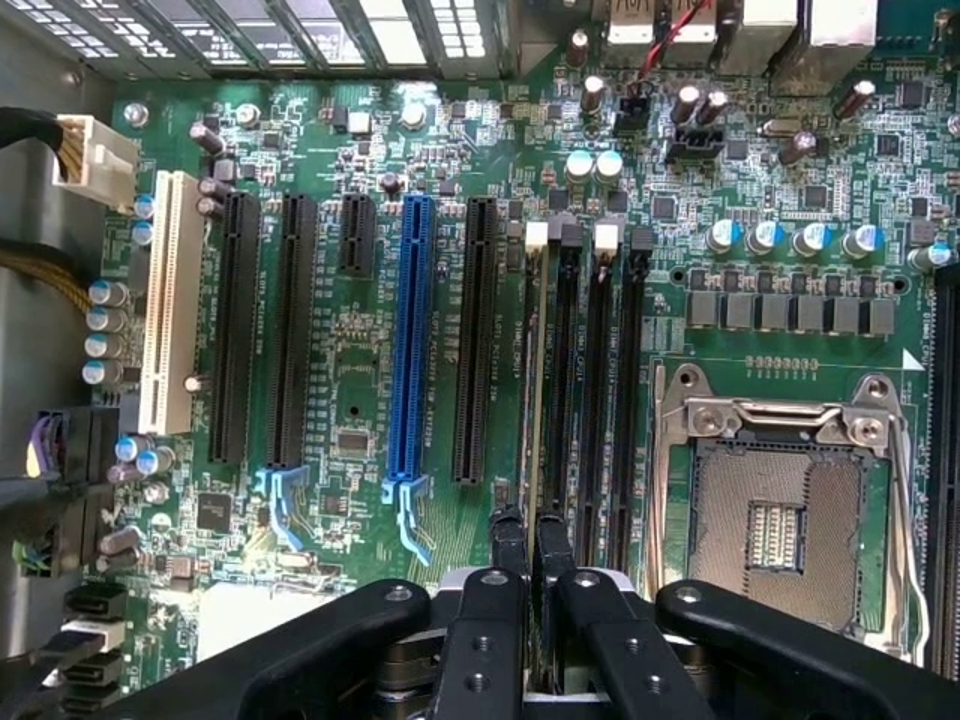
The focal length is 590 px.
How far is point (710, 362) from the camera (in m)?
0.18
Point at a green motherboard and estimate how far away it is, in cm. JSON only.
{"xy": [360, 398], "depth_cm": 19.6}
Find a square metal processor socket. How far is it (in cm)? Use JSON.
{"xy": [780, 527], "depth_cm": 17.9}
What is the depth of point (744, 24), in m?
0.16
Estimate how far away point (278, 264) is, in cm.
19.5
